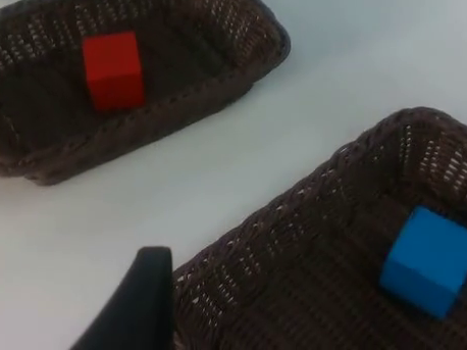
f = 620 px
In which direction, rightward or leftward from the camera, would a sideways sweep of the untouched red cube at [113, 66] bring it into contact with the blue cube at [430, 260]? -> rightward
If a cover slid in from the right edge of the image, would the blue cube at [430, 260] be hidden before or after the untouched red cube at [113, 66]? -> before
